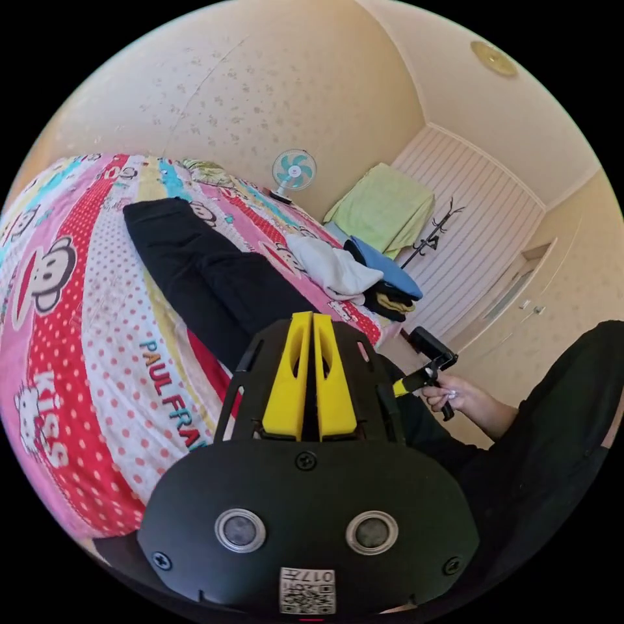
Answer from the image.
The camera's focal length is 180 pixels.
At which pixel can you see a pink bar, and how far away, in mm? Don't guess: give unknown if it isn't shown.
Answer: unknown
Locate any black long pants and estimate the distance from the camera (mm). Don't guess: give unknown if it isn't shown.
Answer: [208, 279], 207 millimetres
